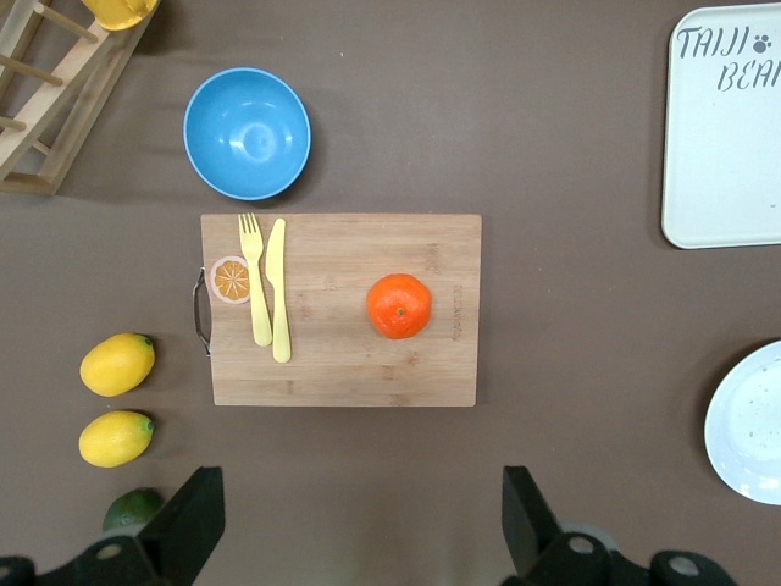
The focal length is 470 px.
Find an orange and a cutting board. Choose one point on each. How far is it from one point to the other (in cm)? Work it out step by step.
Orange: at (397, 299), depth: about 51.2 cm
Cutting board: at (343, 365), depth: about 58.4 cm
Difference across the image: about 10.5 cm
Depth difference = 58.4 - 51.2 = 7.2 cm
Straight-line distance = sqrt(difference across the image^2 + depth difference^2) = sqrt(10.5^2 + 7.2^2) = 12.7 cm
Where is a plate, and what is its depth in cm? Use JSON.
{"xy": [745, 412], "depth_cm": 59.9}
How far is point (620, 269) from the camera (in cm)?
57.6
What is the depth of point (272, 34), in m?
0.530
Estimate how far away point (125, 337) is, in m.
0.561
